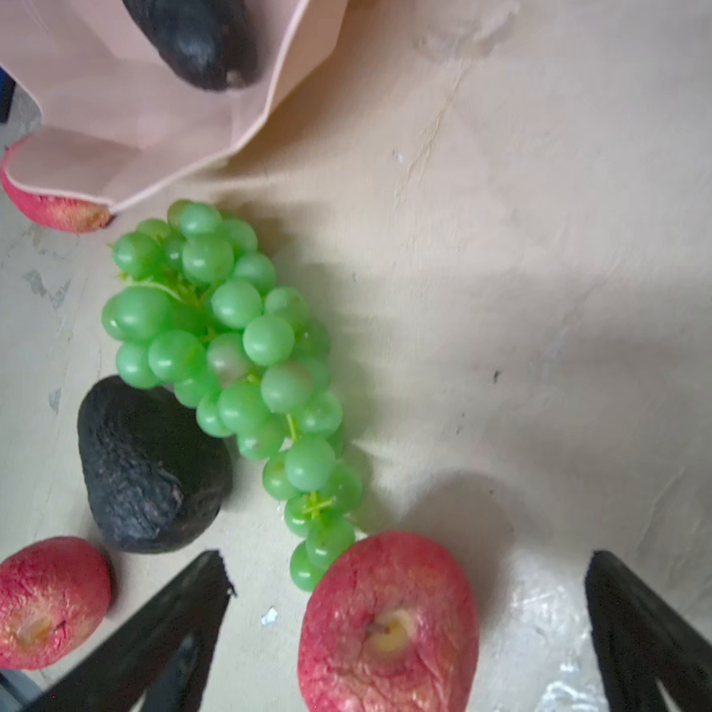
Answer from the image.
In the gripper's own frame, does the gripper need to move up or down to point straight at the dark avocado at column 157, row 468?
down

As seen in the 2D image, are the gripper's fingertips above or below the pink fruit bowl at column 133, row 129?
below

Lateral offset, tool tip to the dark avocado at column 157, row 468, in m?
0.101 m to the left

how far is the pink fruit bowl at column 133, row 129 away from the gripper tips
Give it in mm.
around 254 mm

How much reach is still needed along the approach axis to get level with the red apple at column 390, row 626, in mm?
around 8 mm

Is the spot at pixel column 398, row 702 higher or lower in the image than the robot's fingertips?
lower

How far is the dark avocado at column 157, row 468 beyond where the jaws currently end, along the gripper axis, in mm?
around 67 mm

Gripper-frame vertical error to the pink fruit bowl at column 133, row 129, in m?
0.090 m up

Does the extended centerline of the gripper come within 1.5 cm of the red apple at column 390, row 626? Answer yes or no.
no

